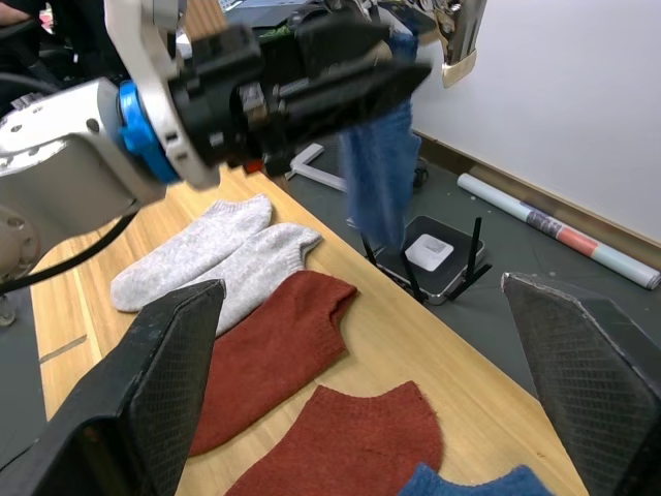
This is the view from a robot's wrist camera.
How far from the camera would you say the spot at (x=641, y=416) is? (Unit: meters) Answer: 0.060
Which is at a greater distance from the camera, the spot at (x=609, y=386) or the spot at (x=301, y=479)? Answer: spot at (x=301, y=479)
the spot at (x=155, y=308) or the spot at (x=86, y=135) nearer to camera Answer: spot at (x=155, y=308)
